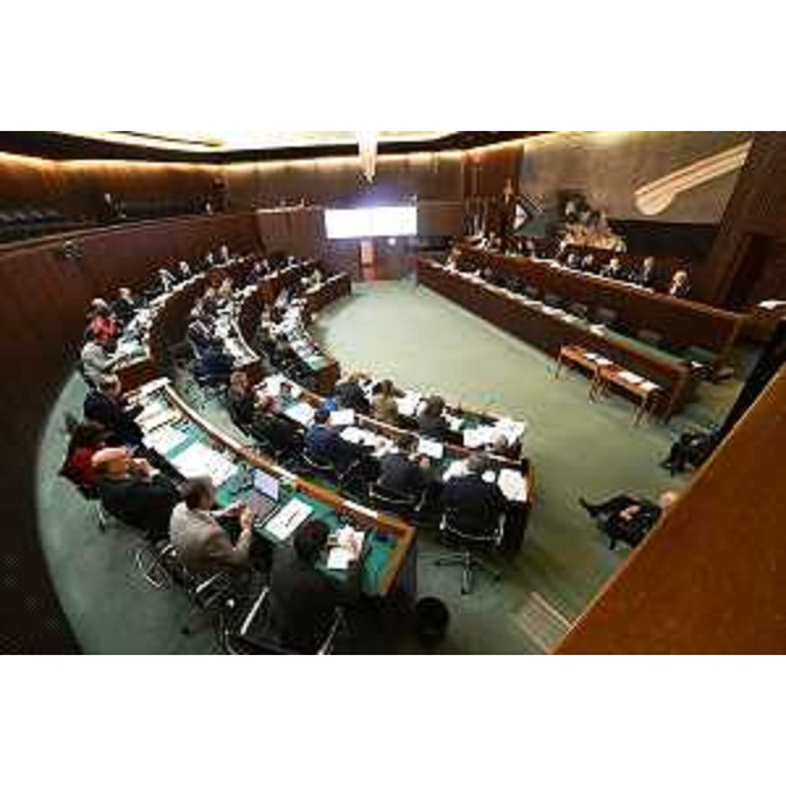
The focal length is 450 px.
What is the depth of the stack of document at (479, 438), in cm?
510.0
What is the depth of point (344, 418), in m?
5.145
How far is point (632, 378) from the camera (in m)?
6.750
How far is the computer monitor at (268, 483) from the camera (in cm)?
390.3
